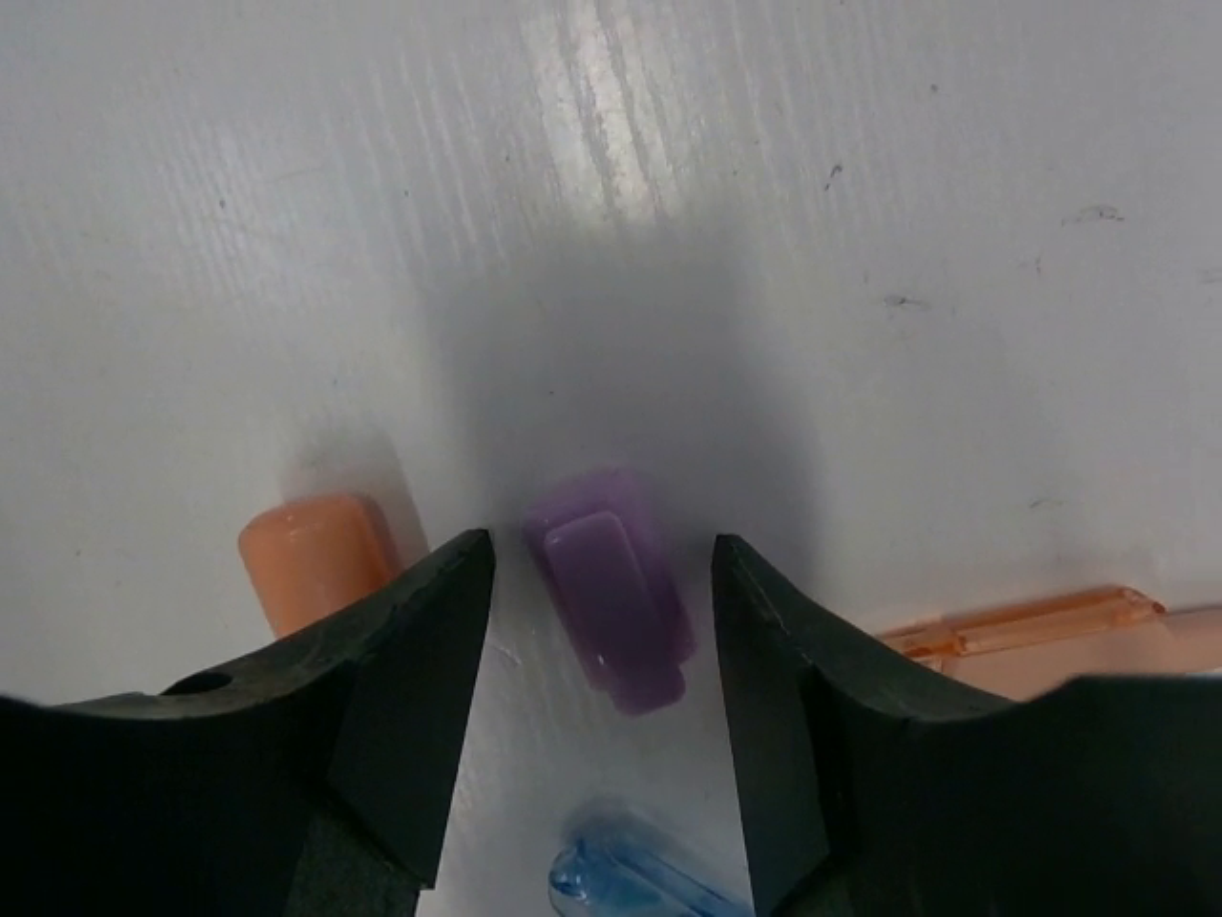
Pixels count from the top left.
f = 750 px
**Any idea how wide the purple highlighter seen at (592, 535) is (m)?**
0.022 m

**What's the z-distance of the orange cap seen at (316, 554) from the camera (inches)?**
5.2 in

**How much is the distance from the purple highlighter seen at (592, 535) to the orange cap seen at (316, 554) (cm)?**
5.0 cm

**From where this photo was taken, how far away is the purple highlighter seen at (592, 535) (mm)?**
134 mm

